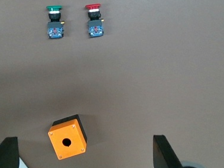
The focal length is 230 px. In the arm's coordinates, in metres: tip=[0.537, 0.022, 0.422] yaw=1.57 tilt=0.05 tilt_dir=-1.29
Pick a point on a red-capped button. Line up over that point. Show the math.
Red-capped button: pixel (94, 20)
Spot straight below the gripper: (104, 57)
Gap right in the picture ≈ -0.022 m
Gap up in the picture ≈ 0.094 m
Picture right, in the arm's axes = (cos(yaw), sin(yaw)) = (cos(1.57), sin(1.57)) = (0.001, 1.000)
Picture up, in the arm's axes = (-sin(yaw), cos(yaw)) = (-1.000, 0.001)
Move = gap right × picture right + gap up × picture up = -0.022 × (0.001, 1.000) + 0.094 × (-1.000, 0.001) = (-0.094, -0.022) m
Target = tip + move = (0.537, 0.022) + (-0.094, -0.022) = (0.443, 0.000) m
Distance to move = √((-0.094)² + (-0.022)²) = 0.097 m
Lined up already (within 0.02 m)? 0.097 ≥ 0.02, so no
